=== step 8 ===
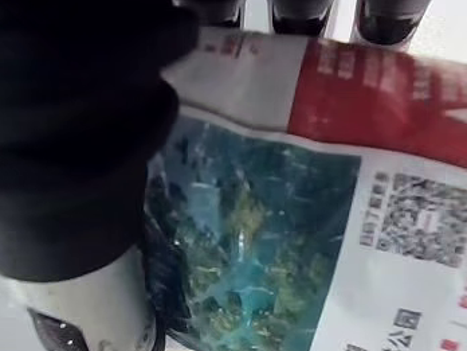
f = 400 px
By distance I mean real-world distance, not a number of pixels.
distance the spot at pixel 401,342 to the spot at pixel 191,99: 6 cm.
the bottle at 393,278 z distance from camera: 7 cm.
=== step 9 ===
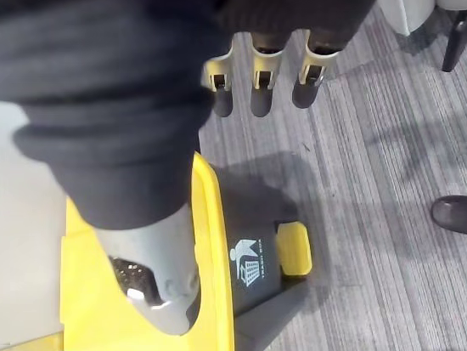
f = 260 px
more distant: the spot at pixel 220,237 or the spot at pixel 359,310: The spot at pixel 359,310.
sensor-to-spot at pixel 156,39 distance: 4 cm.
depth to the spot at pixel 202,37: 5 cm.
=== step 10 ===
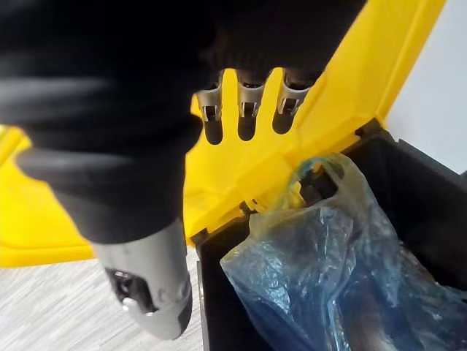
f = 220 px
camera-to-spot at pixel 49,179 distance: 5 cm.
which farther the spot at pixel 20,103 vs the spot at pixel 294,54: The spot at pixel 294,54.
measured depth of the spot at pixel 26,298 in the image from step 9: 41 cm.
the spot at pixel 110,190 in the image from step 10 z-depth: 5 cm.
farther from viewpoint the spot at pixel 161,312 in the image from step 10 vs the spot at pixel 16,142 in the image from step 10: The spot at pixel 16,142 in the image from step 10.
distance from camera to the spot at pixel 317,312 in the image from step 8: 7 cm.
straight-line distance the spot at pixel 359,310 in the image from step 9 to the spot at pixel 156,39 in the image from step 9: 65 cm.
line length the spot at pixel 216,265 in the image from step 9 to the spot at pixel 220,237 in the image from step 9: 3 cm.
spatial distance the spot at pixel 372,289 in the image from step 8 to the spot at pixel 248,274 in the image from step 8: 2 cm.
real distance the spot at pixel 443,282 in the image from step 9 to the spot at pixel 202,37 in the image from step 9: 63 cm.
